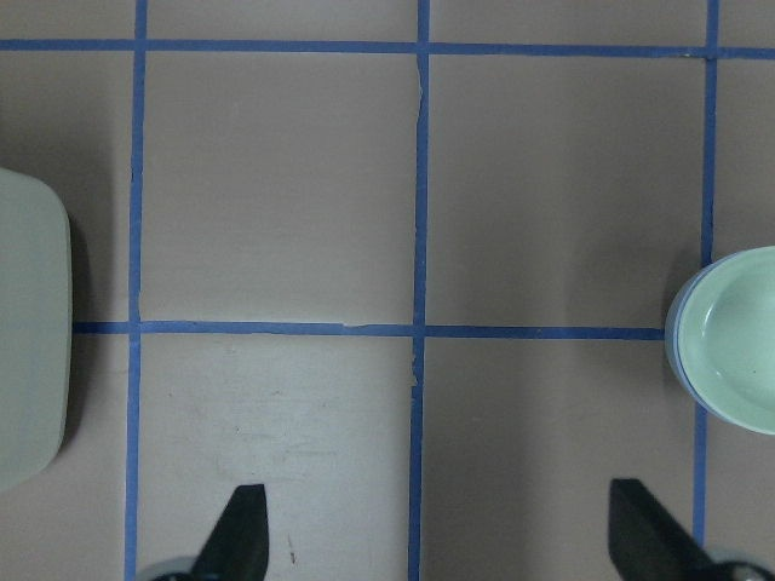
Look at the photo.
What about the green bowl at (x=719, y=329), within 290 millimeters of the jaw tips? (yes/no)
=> no
